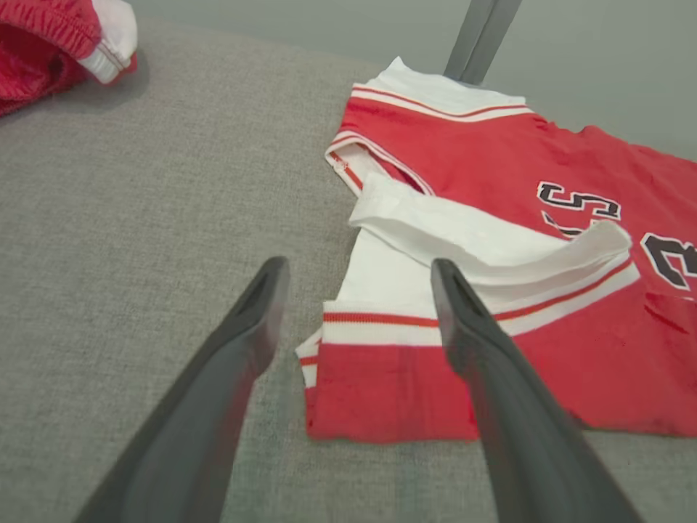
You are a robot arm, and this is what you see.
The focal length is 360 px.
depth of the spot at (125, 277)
approximately 15.8 cm
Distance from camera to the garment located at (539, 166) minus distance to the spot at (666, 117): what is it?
approximately -40.3 cm
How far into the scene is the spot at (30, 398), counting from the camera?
approximately 12.7 cm
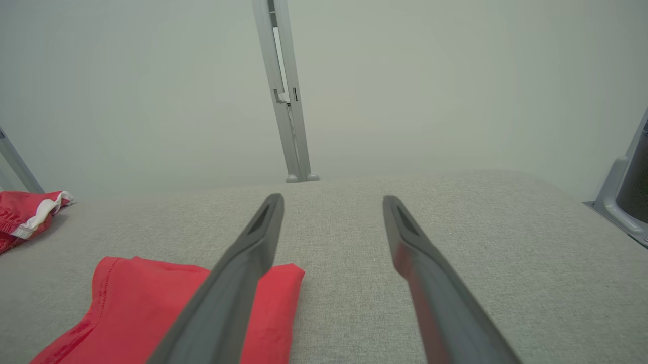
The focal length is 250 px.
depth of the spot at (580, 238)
approximately 29.1 cm
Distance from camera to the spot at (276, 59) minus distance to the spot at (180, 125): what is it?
approximately -9.8 cm
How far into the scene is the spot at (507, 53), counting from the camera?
approximately 60.0 cm
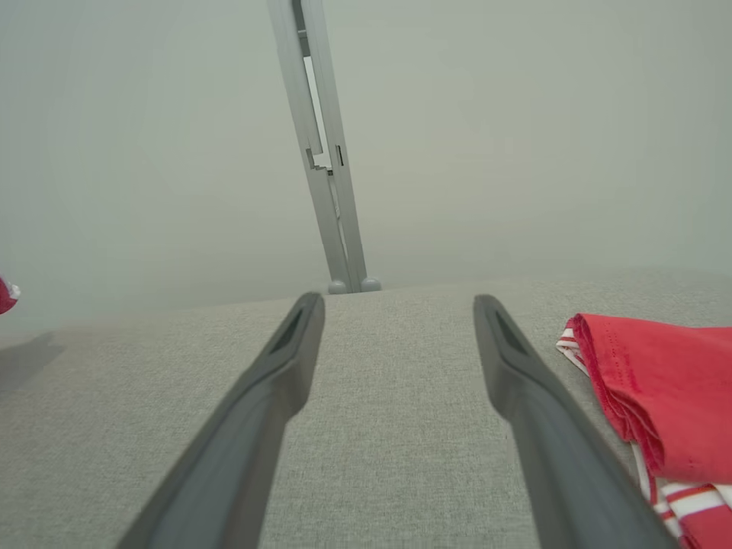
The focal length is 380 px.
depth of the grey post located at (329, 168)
approximately 68.0 cm
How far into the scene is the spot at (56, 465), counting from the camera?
approximately 27.8 cm
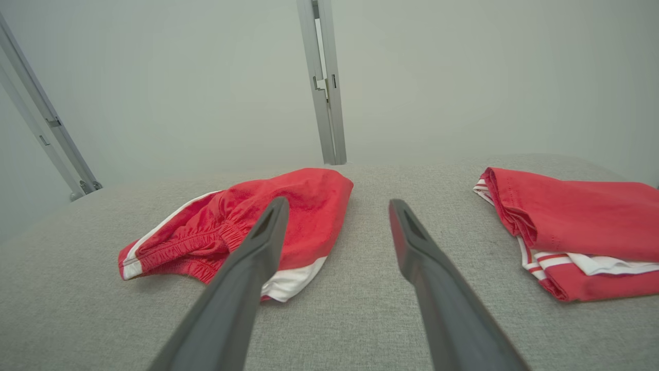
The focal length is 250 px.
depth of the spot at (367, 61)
approximately 66.2 cm
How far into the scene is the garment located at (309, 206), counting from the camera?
approximately 28.0 cm
